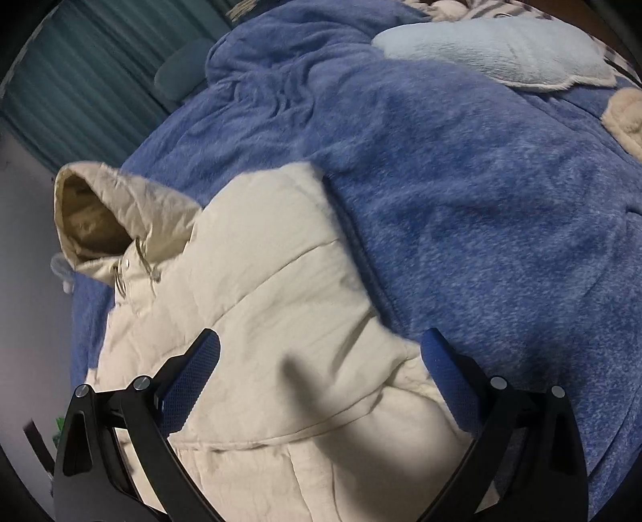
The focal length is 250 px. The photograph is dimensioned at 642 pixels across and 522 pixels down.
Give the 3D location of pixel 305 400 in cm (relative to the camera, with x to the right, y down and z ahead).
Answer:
(-0.9, 8.0, 13.0)

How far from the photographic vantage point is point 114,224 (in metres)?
0.315

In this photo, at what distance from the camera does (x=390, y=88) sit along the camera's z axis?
21.3 centimetres

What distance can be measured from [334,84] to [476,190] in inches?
10.40

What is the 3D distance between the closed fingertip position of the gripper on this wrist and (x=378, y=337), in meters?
0.034

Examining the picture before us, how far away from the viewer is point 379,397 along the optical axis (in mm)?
123

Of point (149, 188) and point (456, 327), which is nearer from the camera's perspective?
point (456, 327)

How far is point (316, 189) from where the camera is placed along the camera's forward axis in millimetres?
201

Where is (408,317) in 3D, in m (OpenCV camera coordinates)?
(0.061, 0.038, 0.164)

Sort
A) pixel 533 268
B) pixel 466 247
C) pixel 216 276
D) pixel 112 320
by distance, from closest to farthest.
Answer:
pixel 533 268
pixel 466 247
pixel 216 276
pixel 112 320

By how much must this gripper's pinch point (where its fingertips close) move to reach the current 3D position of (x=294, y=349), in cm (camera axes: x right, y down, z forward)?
(-1.8, 1.6, 1.7)

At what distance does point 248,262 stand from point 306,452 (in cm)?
14.7

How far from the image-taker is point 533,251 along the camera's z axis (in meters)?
0.116

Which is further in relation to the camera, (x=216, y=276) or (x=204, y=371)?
(x=216, y=276)

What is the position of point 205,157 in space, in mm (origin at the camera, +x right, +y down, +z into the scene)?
(-205, -188, 375)

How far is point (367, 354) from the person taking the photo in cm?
13.5

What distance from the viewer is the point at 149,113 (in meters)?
1.337

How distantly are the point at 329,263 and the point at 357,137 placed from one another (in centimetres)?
17.4

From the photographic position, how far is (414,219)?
18.7 cm

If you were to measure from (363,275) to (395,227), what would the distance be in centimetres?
4.9

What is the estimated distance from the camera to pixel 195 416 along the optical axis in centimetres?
17.8

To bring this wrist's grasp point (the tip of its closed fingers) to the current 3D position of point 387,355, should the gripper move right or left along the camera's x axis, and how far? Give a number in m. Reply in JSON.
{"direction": "right", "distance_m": 0.036}

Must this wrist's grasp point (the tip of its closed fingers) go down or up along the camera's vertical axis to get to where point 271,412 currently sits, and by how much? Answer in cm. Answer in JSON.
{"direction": "down", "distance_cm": 5.8}

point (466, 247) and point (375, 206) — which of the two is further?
point (375, 206)

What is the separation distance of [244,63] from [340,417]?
716mm

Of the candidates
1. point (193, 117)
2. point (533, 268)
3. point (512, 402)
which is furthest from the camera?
point (193, 117)

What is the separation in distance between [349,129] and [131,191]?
291 mm
